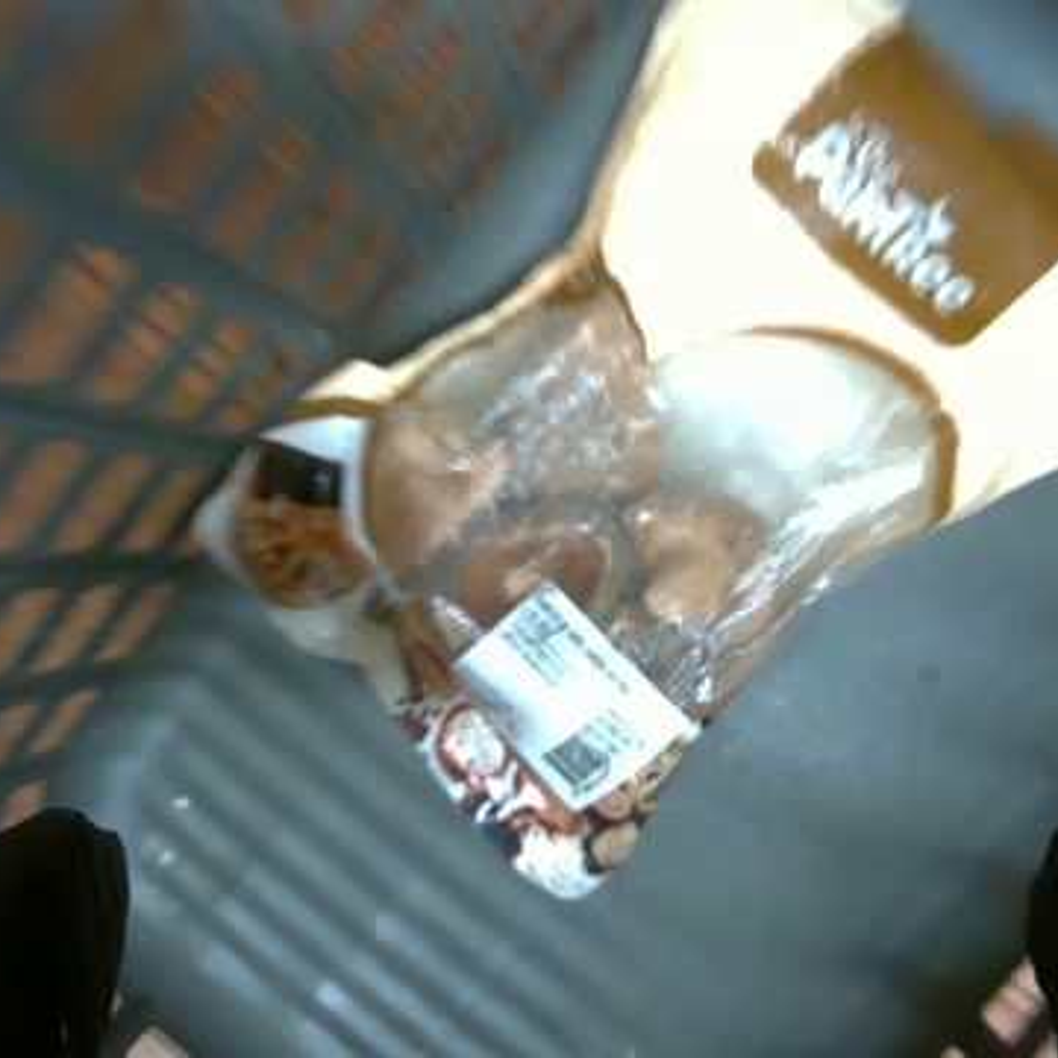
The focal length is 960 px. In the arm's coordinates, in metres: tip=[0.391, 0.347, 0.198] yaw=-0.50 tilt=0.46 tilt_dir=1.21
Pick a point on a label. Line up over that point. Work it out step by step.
Label: pixel (586, 721)
Spot straight below the gripper: (598, 673)
Offset right in the picture ~ -0.003 m
Offset up in the picture ~ -0.012 m
Picture right, in the arm's axes = (cos(yaw), sin(yaw)) = (cos(-0.50), sin(-0.50)) = (0.878, -0.479)
Picture up, in the arm's axes = (-sin(yaw), cos(yaw)) = (0.479, 0.878)
Move = offset right * picture right + offset up * picture up = -0.003 * (0.878, -0.479) + (-0.012) * (0.479, 0.878) = (-0.008, -0.009) m
Goal = tip + move = (0.391, 0.347) + (-0.008, -0.009) = (0.383, 0.338) m
Distance to move = sqrt((-0.008)**2 + (-0.009)**2) = 0.012 m
Lined up before moving (within 0.02 m)? 0.012 < 0.02, so yes
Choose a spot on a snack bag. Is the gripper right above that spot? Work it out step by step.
Snack bag: pixel (862, 318)
Spot straight below the gripper: (598, 673)
Offset right in the picture ~ 0.062 m
Offset up in the picture ~ 0.085 m
Picture right, in the arm's axes = (cos(yaw), sin(yaw)) = (cos(-0.50), sin(-0.50)) = (0.878, -0.479)
Picture up, in the arm's axes = (-sin(yaw), cos(yaw)) = (0.479, 0.878)
Move = offset right * picture right + offset up * picture up = 0.062 * (0.878, -0.479) + 0.085 * (0.479, 0.878) = (0.095, 0.045) m
Goal = tip + move = (0.391, 0.347) + (0.095, 0.045) = (0.486, 0.392) m
Distance to move = sqrt(0.095**2 + 0.045**2) = 0.105 m
Lined up (within 0.02 m)? 0.105 >= 0.02, so no
